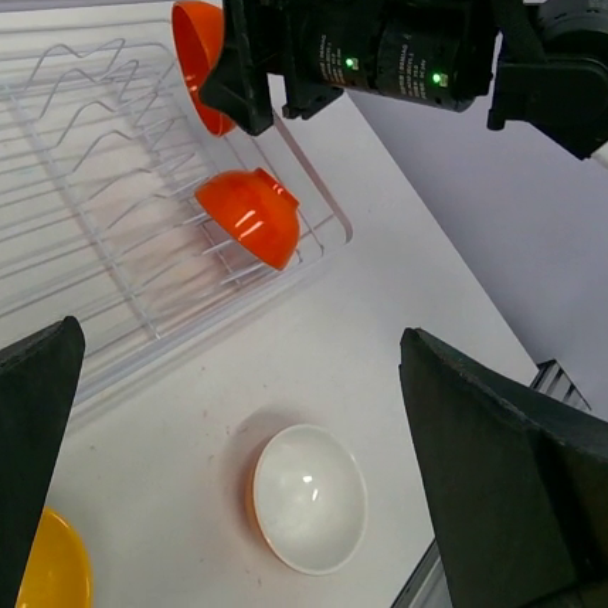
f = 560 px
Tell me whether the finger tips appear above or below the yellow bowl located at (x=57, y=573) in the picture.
Above
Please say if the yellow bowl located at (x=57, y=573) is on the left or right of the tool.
left
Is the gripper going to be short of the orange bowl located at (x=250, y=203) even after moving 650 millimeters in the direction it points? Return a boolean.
False
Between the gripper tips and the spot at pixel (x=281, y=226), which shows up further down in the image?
The gripper tips
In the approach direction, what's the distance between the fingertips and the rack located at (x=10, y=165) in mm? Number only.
305
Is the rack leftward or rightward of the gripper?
left
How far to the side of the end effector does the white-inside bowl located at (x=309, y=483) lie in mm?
right 49
